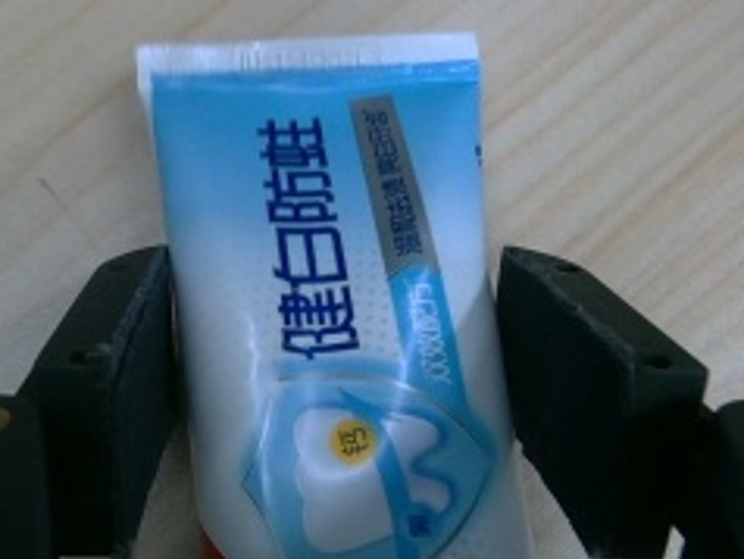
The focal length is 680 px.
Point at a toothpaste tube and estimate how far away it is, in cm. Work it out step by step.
Position in the image: (317, 132)
Edges: (184, 352), (492, 318)
Size in pixels = √((492 - 184)² + (352 - 318)²) = 310 px
Actual size ≈ 4.0 cm
Distance from the camera = focal length × actual size / size in pixels = 680 × 4.0 / 310 = 8.8 cm
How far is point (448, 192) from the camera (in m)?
0.091
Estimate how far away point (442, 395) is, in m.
0.081
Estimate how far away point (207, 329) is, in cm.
8.6
